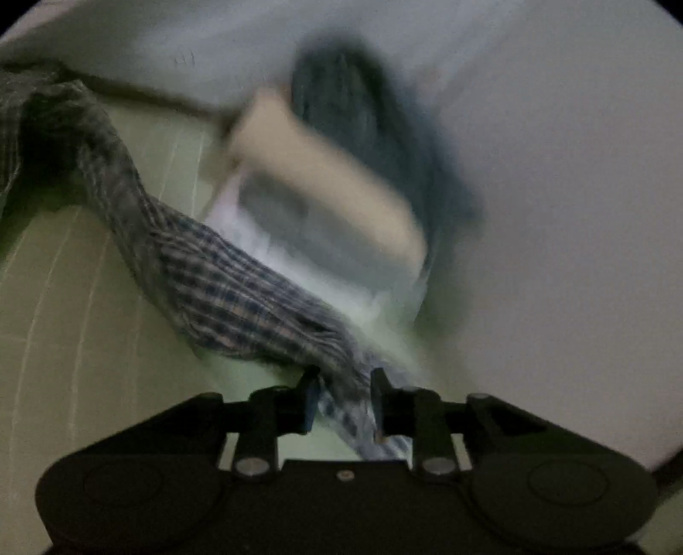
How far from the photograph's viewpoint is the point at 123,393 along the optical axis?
144 millimetres

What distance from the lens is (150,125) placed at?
14.00 inches

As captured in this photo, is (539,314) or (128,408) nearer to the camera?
(128,408)

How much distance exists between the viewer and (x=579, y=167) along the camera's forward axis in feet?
1.009

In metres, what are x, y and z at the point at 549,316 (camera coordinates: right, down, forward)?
(0.229, 0.025, 0.309)

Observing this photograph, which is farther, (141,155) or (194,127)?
(194,127)

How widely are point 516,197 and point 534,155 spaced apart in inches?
2.89

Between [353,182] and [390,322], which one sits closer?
[353,182]

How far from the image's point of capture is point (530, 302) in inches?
12.97

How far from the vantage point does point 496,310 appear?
36.2 cm

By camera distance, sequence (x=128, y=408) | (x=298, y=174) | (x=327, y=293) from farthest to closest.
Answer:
1. (x=327, y=293)
2. (x=298, y=174)
3. (x=128, y=408)

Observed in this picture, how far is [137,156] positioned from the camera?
296 millimetres

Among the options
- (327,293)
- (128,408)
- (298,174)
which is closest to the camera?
(128,408)

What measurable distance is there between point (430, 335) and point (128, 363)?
0.371 meters

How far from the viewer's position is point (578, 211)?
1.004 feet

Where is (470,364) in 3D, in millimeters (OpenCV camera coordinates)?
(154, 88, 373)

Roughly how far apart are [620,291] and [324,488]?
0.369m

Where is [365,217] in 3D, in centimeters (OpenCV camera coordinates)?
(1.5, -6.6, 26.4)

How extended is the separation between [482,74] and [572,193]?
0.282 meters

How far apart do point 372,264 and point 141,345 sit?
207mm

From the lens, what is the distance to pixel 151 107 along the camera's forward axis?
0.350m

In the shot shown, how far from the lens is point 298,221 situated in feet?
0.852

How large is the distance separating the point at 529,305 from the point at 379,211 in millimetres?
213
